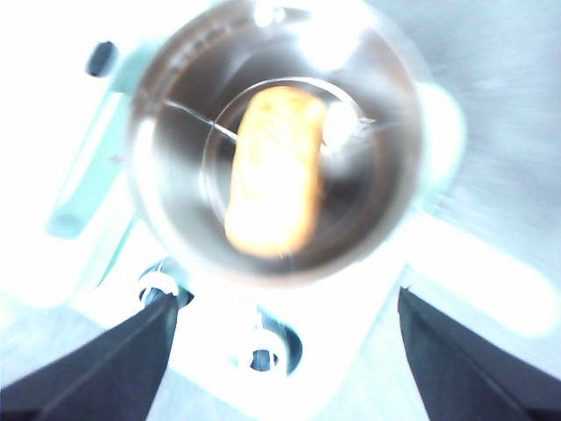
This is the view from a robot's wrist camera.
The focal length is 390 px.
### Distance of the potato at (273, 167) from the lens (cm)?
20.1 centimetres

### 2 centimetres of clearance, enough for the potato at (273, 167)?
no

### What is the longest dimension of the potato at (273, 167) (cm)?
9.1 centimetres

